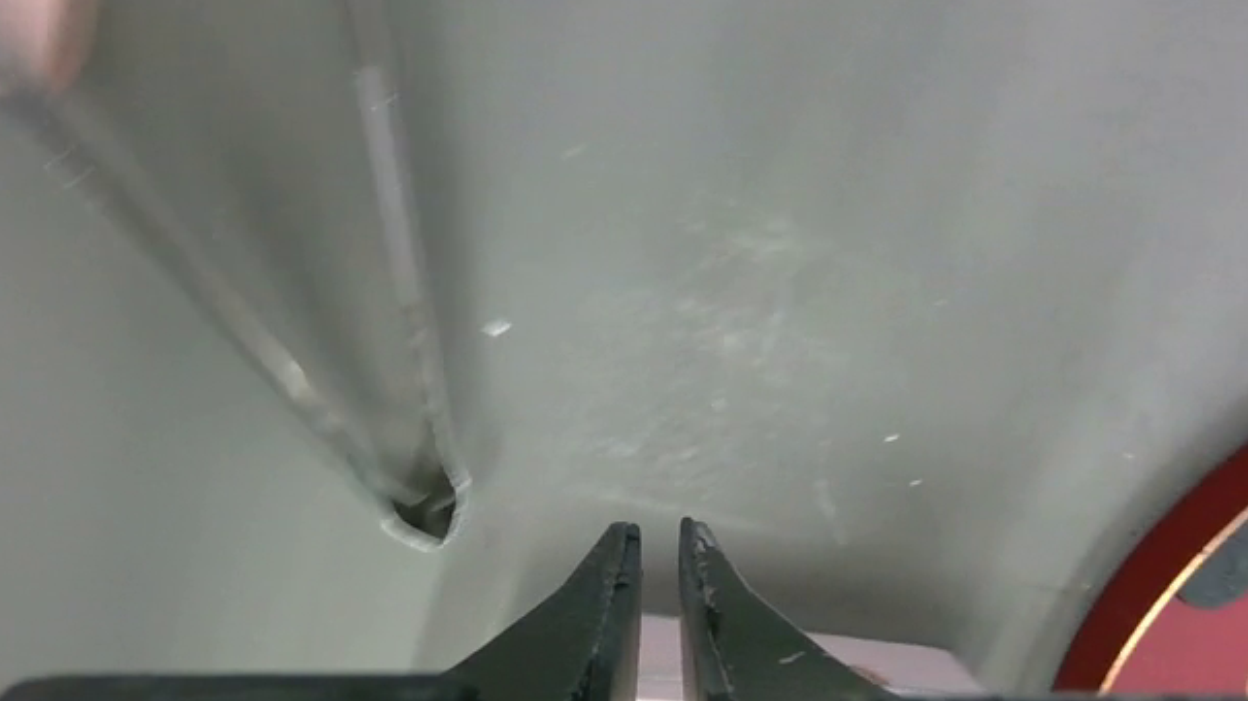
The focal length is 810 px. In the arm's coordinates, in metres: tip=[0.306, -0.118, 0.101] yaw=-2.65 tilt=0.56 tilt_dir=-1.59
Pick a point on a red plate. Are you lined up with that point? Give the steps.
Red plate: pixel (1199, 617)
Going straight down, the gripper lands at: (571, 395)
Gap right in the picture ≈ 0.257 m
Gap up in the picture ≈ -0.124 m
Picture right, in the arm's axes = (cos(yaw), sin(yaw)) = (cos(-2.65), sin(-2.65)) = (-0.882, -0.472)
Picture up, in the arm's axes = (-sin(yaw), cos(yaw)) = (0.472, -0.882)
Move = gap right * picture right + gap up * picture up = 0.257 * (-0.882, -0.472) + (-0.124) * (0.472, -0.882) = (-0.285, -0.012) m
New position = tip + move = (0.306, -0.118) + (-0.285, -0.012) = (0.021, -0.130) m
Distance to move = sqrt((-0.285)^2 + (-0.012)^2) = 0.285 m
Lined up (within 0.02 m)? 0.285 >= 0.02, so no
